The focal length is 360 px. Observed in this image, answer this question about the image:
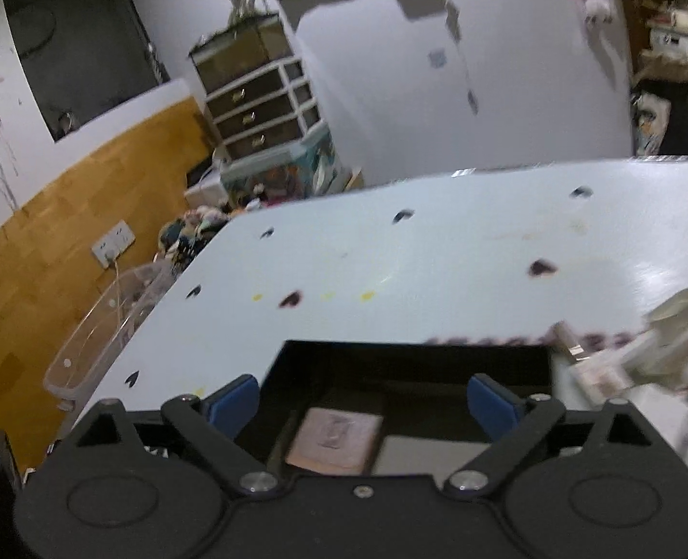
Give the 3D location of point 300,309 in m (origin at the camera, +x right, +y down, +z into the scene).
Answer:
(-0.051, 0.034, 0.417)

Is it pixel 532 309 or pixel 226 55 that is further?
pixel 226 55

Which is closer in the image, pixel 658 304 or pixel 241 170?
pixel 658 304

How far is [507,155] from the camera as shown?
1.116 m

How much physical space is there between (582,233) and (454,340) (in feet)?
0.665

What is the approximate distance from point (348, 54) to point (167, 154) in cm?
78.3

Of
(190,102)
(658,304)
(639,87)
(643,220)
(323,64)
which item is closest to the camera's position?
(658,304)

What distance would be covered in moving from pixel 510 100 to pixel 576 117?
0.240 metres

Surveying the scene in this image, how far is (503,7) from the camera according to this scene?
31.32 inches

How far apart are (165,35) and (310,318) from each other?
60.51 inches

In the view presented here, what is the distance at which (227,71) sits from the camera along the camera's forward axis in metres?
1.057

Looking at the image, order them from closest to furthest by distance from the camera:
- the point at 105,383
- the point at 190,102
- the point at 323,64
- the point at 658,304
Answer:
the point at 658,304 → the point at 105,383 → the point at 323,64 → the point at 190,102

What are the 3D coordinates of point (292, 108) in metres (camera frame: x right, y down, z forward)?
(-0.172, -0.554, 1.064)

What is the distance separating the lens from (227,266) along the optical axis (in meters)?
0.581

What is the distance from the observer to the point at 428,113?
113.7 cm

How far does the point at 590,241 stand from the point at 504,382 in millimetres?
220

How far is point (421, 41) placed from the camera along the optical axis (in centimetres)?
97.4

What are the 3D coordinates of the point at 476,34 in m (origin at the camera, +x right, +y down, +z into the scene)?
(0.408, -0.793, 0.895)

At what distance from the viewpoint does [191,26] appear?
1.103 m

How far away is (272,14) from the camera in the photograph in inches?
38.66

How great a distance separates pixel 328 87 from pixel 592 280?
1184 mm

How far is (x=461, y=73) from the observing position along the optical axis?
1.003m

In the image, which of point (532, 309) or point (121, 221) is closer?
point (532, 309)
